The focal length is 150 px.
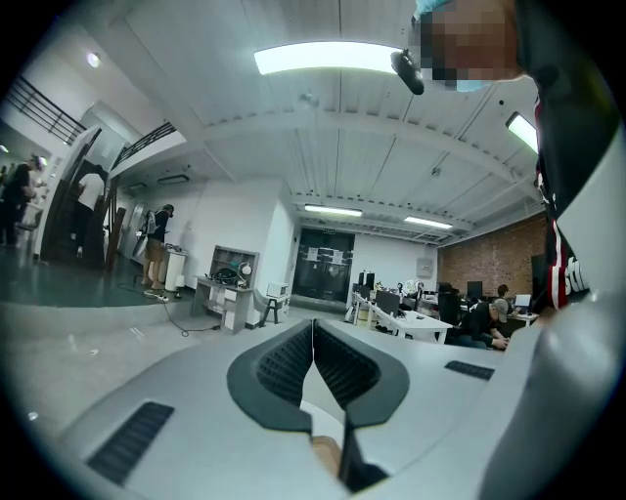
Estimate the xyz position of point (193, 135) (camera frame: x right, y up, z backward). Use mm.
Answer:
(-1805, 1734, -1535)

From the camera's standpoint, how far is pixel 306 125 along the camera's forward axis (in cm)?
145.9

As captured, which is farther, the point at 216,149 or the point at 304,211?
the point at 304,211

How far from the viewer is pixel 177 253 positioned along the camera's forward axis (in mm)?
2304

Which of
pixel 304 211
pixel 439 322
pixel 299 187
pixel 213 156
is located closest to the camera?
pixel 439 322

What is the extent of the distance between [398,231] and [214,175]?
19.399 ft

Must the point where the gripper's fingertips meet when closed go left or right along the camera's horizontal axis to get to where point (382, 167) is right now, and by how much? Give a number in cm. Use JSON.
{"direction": "right", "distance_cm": 121.6}

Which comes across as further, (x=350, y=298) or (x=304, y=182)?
(x=350, y=298)

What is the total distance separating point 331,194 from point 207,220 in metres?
2.924

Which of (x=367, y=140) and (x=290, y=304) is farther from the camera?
(x=290, y=304)

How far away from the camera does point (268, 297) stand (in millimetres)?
2798

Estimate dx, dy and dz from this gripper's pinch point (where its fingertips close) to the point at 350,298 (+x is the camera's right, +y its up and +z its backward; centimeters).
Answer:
(132.0, -166.5, -487.0)

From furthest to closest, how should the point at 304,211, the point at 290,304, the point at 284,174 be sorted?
the point at 290,304
the point at 304,211
the point at 284,174

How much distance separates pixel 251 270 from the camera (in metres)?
2.451

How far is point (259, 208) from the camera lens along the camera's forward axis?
2797mm

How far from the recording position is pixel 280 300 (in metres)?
2.856

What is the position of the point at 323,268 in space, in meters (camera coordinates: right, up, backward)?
(0.375, -0.664, -5.251)

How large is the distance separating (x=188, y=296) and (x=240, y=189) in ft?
8.072

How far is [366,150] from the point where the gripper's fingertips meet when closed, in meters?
2.585

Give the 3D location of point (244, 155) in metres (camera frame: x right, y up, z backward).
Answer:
(-1.288, 1.766, -2.371)

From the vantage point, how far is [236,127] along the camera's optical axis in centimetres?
156.7

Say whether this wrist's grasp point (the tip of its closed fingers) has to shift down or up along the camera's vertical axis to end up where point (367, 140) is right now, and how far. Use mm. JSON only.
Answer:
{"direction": "up", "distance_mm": 1629}

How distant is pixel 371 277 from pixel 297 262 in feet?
9.573

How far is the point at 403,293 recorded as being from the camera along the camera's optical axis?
3176 mm

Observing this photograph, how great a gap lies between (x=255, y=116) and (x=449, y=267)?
6772 millimetres

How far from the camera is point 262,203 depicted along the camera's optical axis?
281.4 centimetres

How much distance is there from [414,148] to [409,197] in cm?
148.2
